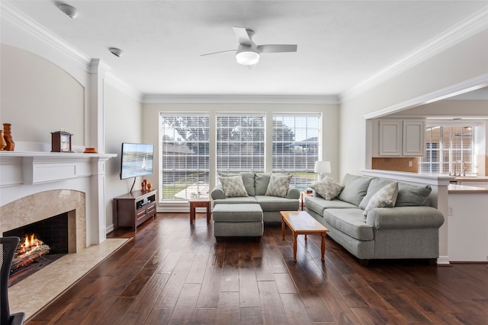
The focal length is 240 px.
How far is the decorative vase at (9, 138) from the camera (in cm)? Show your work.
Edge pixels: (8, 123), (9, 151)
Physical size: about 26.2 cm
Size in the image = sqrt((9 - 8)^2 + (151 - 123)^2) = 28 px
Distance from the camera = focal length * physical size / size in the image = 240 * 26.2 / 28 = 224.6 cm
